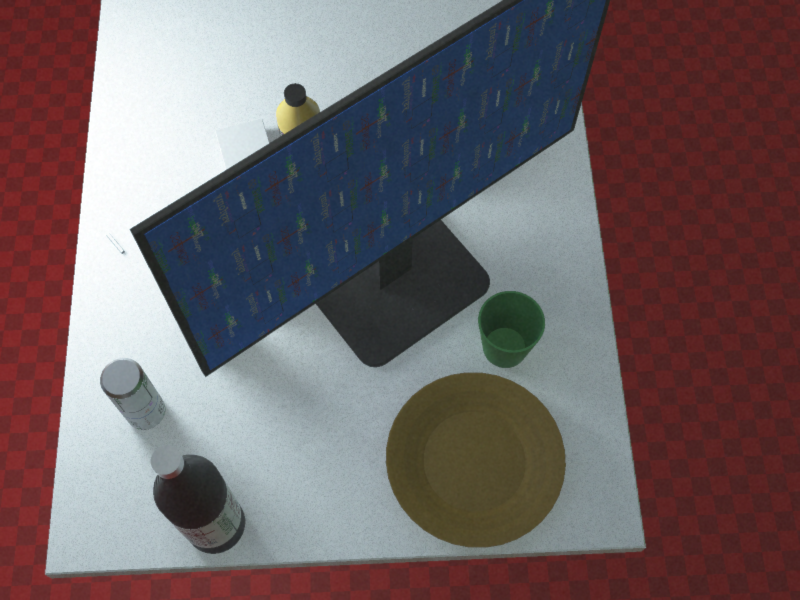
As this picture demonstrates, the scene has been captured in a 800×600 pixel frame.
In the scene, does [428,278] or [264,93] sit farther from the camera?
[264,93]

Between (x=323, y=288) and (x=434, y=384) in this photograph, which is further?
(x=434, y=384)

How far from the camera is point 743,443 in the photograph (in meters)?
2.26

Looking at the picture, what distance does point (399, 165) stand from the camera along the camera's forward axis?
3.686ft

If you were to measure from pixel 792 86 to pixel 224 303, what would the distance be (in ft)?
6.76

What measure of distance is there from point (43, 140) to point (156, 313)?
138.8 centimetres

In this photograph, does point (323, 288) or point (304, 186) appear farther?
point (323, 288)

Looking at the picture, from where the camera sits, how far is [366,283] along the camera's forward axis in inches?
55.51

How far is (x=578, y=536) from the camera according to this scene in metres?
1.27

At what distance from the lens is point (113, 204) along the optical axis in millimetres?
1473

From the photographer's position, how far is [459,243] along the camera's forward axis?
1436mm

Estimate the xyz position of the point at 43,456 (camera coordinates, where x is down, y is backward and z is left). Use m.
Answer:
(0.349, -2.245, 0.794)

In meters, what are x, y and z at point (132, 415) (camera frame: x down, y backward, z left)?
(0.146, -1.272, 0.337)

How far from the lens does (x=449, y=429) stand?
4.359 feet

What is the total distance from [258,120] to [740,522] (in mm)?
1391

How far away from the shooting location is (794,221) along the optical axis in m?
2.49

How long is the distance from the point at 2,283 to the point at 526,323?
155.2cm
